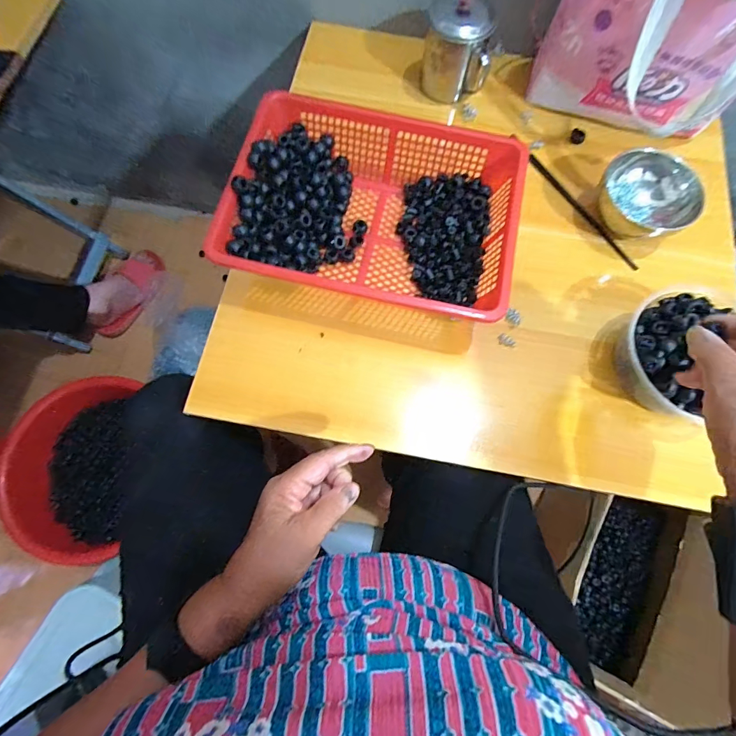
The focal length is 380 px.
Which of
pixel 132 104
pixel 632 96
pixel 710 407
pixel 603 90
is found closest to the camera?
pixel 710 407

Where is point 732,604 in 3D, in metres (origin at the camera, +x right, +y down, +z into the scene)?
(0.209, 0.136, 0.221)

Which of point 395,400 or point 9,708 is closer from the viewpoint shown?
point 395,400

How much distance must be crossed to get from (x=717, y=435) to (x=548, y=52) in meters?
0.491

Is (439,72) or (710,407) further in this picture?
(439,72)

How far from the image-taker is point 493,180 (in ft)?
1.460

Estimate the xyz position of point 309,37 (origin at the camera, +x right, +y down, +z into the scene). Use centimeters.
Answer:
(-8.7, -48.9, 57.0)

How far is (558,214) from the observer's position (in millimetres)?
484

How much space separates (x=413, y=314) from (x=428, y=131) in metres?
0.210

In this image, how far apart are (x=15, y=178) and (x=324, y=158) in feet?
3.509

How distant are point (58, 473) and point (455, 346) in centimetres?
82.6

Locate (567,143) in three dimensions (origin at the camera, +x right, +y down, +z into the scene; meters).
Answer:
(0.270, -0.303, 0.520)

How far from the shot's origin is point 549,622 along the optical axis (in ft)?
1.111

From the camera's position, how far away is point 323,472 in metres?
0.327

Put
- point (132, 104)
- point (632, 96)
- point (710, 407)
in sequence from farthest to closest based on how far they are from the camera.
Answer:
point (132, 104) > point (632, 96) > point (710, 407)

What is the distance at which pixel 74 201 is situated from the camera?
1.117 m

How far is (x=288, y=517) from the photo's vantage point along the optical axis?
0.297m

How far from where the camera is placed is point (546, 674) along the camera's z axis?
214mm

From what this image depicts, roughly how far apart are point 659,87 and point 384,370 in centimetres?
45.8

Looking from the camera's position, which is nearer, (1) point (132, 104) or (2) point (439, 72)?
(2) point (439, 72)

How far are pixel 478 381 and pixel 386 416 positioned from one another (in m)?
0.111

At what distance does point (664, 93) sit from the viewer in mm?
454

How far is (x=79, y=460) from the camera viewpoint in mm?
782
